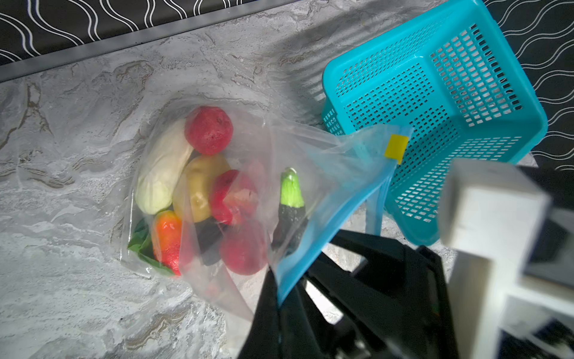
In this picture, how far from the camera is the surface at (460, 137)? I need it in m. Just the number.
0.423
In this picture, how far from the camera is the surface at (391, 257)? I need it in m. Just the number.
0.131
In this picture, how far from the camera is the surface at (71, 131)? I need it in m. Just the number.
0.281
